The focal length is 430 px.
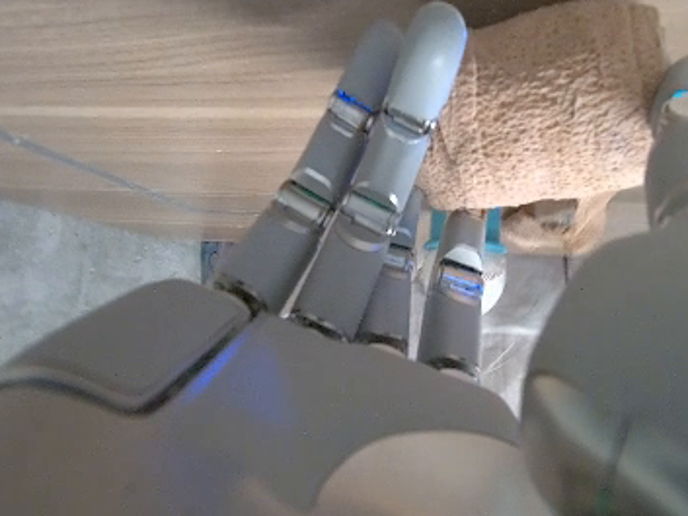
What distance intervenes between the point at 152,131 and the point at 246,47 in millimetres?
134

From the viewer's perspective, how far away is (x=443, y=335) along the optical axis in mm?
126

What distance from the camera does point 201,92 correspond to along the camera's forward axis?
0.737 ft

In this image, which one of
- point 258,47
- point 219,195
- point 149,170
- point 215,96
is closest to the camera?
point 258,47

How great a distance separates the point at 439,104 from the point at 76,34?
16.3 centimetres

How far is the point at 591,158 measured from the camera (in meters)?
0.107

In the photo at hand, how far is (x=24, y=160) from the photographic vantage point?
1.271 ft

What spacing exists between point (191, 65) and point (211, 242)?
2.042 ft

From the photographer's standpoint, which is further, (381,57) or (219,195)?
(219,195)

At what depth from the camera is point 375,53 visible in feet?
0.367

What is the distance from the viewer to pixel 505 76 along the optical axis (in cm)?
10.7

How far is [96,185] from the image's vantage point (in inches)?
17.90

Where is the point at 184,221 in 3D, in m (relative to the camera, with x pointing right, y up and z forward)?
(-0.206, 0.047, 0.615)

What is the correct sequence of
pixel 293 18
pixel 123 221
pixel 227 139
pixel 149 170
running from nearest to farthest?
pixel 293 18, pixel 227 139, pixel 149 170, pixel 123 221

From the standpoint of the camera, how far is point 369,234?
0.103 metres

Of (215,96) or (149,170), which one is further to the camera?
(149,170)

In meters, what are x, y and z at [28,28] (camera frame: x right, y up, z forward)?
(-0.122, 0.084, 0.189)

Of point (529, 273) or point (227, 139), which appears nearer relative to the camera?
point (227, 139)

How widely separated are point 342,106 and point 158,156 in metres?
0.264

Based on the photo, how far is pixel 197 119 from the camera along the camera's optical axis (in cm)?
26.1

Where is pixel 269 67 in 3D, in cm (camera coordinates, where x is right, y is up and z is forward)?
(-3.0, 7.6, 19.1)

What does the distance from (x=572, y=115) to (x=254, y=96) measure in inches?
6.33

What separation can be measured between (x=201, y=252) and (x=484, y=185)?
792 mm
